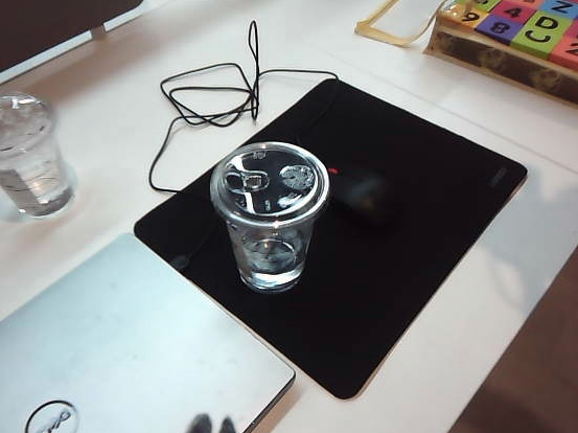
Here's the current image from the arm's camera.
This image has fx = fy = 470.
If you number the objects in this photo along a horizontal line so that the coffee cup gets a larger number than the laptop, do you start counting from the right or left?
Answer:
left
Viewing this photo upside down, on which side of the coffee cup does the laptop appear: left or right?
Answer:
right
